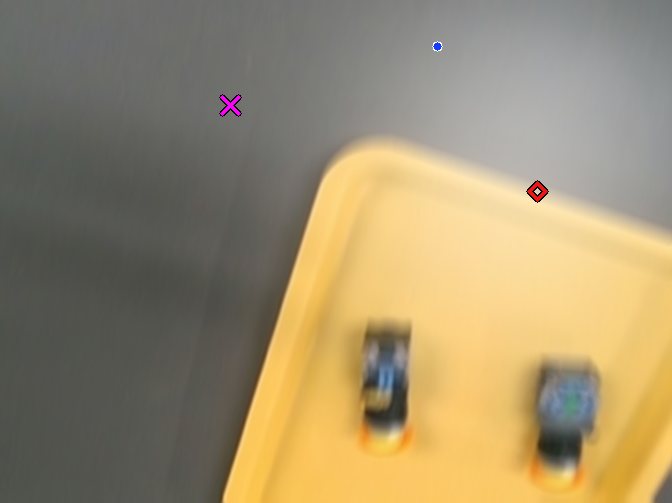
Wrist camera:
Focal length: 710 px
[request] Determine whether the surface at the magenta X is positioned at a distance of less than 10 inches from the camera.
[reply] nope
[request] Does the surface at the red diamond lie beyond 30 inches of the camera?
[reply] nope
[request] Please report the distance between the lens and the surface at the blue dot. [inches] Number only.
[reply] 16.6
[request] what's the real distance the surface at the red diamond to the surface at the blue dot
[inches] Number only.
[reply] 4.1
